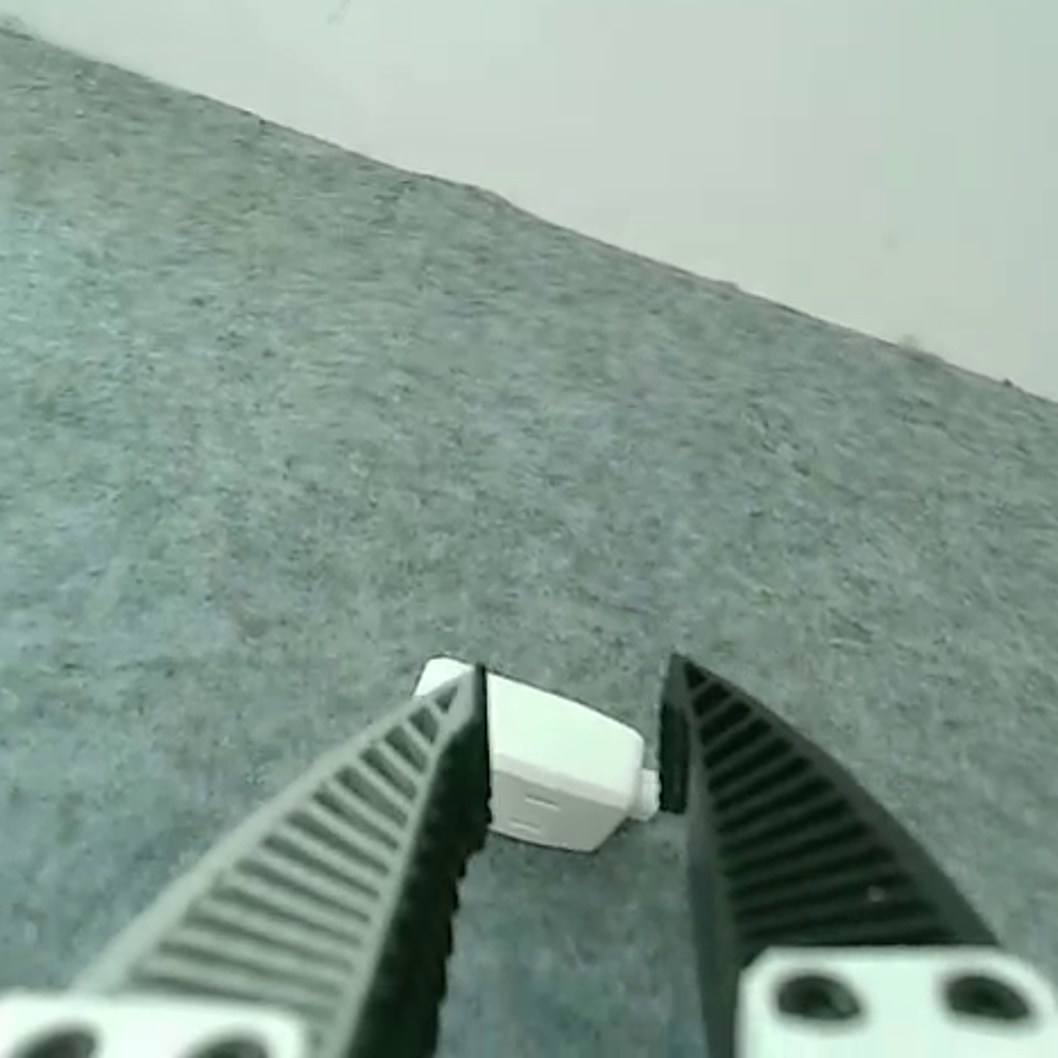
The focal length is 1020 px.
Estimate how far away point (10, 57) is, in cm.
39.9
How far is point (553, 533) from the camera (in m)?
0.295
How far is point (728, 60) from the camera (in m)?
0.370
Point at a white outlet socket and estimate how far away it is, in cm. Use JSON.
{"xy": [542, 769], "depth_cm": 20.5}
